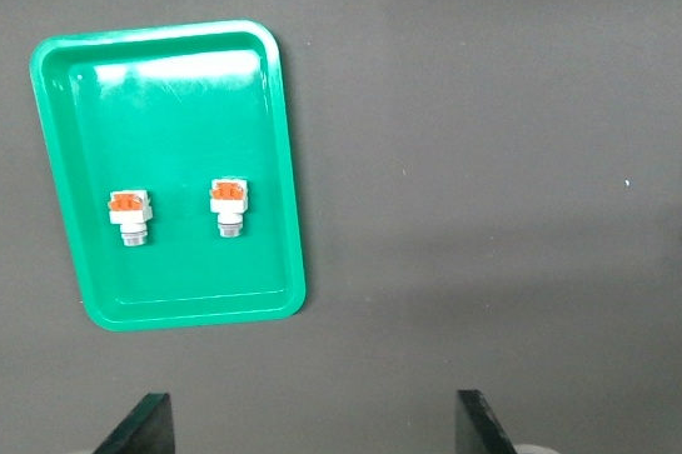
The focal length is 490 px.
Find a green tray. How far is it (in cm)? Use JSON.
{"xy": [163, 110], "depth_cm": 54.4}
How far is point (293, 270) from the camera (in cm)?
56.3
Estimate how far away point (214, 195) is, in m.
0.54
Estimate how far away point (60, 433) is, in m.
0.65
